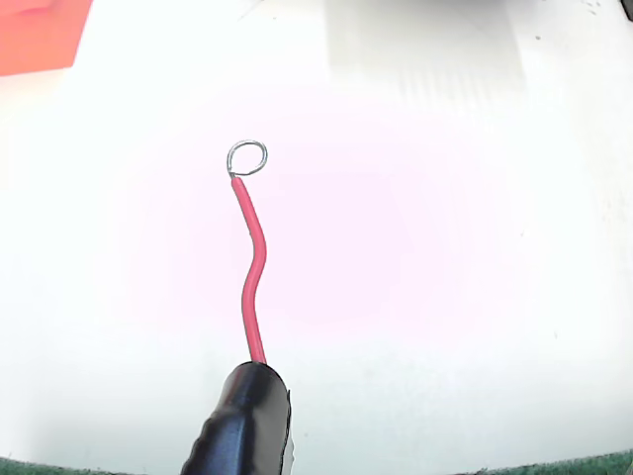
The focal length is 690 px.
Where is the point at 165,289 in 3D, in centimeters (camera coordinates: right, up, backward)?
(-5.9, -1.7, -23.2)

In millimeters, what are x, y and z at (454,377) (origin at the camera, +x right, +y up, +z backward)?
(40, -46, -222)

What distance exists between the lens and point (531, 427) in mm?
216

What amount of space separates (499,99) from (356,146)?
0.065m

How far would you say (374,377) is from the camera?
22.1 cm

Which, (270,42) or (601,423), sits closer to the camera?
(601,423)

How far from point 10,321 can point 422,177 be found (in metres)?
0.165

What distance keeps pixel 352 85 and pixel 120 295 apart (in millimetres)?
123

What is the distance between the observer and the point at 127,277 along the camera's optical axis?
0.233 m

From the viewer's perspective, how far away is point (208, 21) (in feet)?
0.932

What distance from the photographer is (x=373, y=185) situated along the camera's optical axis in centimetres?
25.1

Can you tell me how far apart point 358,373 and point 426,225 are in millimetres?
60

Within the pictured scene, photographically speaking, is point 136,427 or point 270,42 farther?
point 270,42

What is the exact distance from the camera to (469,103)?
10.57 inches

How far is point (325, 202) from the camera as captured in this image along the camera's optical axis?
24.8 centimetres

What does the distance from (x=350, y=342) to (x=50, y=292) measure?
110mm

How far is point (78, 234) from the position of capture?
0.785 ft

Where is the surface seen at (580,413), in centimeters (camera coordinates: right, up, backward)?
(8.6, -6.1, -21.7)

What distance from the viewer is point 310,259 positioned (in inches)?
9.38

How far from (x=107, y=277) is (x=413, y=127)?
13.0 centimetres

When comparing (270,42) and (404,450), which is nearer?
(404,450)
